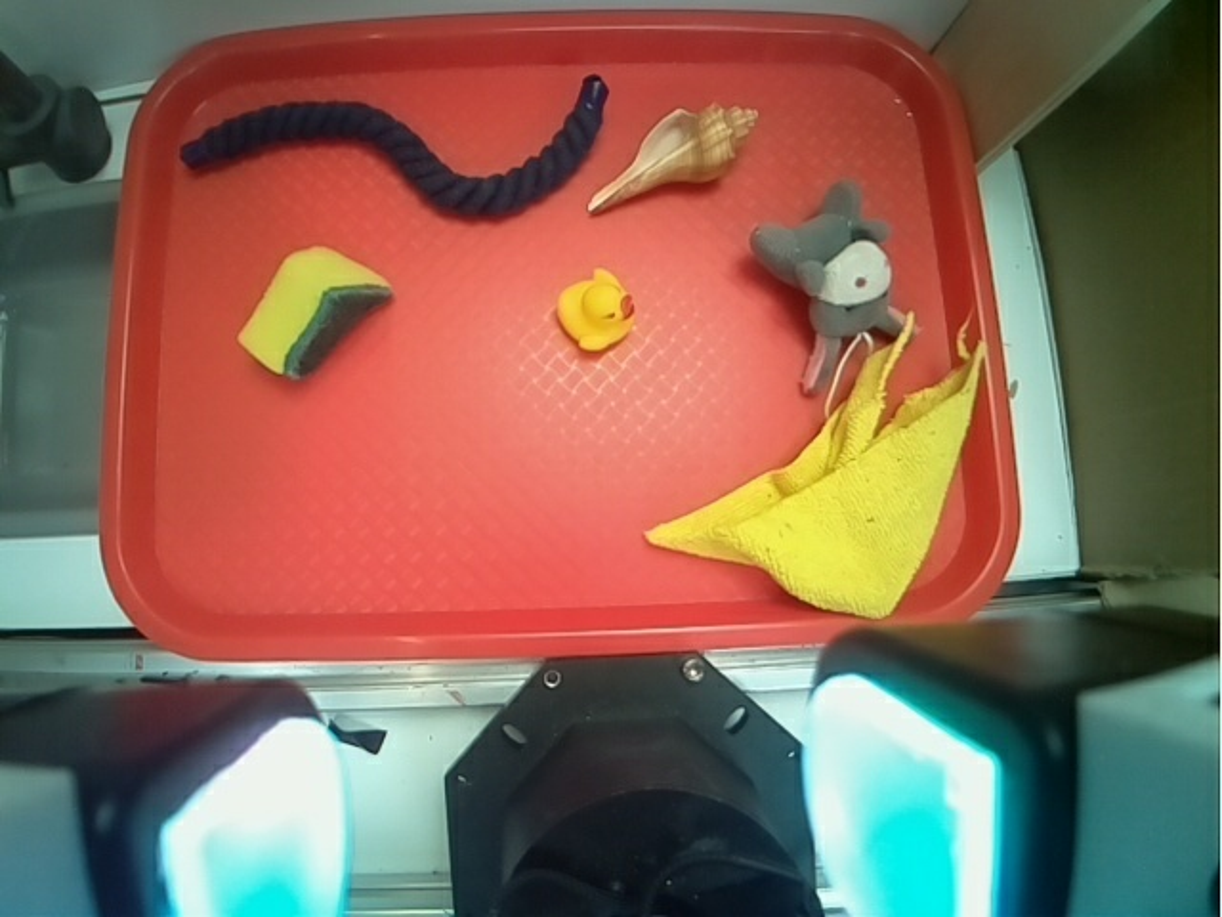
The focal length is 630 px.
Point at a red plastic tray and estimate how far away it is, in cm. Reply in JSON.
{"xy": [480, 572], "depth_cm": 27.8}
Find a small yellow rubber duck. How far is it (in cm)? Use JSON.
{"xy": [594, 310], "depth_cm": 27.3}
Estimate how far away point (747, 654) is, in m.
0.273
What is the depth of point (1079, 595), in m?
0.297
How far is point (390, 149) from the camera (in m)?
0.292
